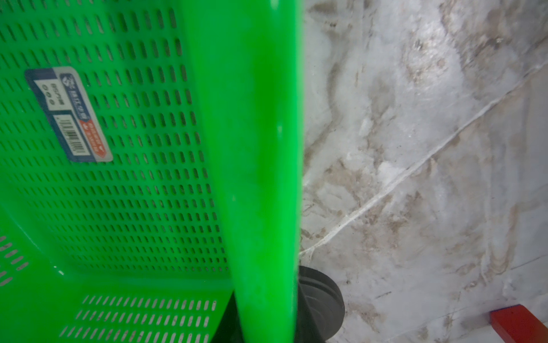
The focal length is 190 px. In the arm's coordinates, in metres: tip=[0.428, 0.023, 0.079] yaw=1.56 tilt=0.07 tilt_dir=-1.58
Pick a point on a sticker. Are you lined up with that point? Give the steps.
Sticker: at (70, 114)
Where the gripper would land: (277, 203)
Offset right in the picture: about -0.127 m
Offset up in the picture: about 0.068 m
Picture right, in the arm's axes = (cos(yaw), sin(yaw)) = (cos(1.56), sin(1.56)) = (0.011, 1.000)
Picture up, in the arm's axes = (-sin(yaw), cos(yaw)) = (-1.000, 0.011)
Move = offset right * picture right + offset up * picture up = -0.127 * (0.011, 1.000) + 0.068 * (-1.000, 0.011) = (-0.069, -0.126) m
Target = tip + move = (0.428, 0.023) + (-0.069, -0.126) = (0.359, -0.103) m
Length of the move = sqrt((-0.069)^2 + (-0.126)^2) = 0.144 m
Lined up (within 0.02 m)? 0.144 >= 0.02, so no
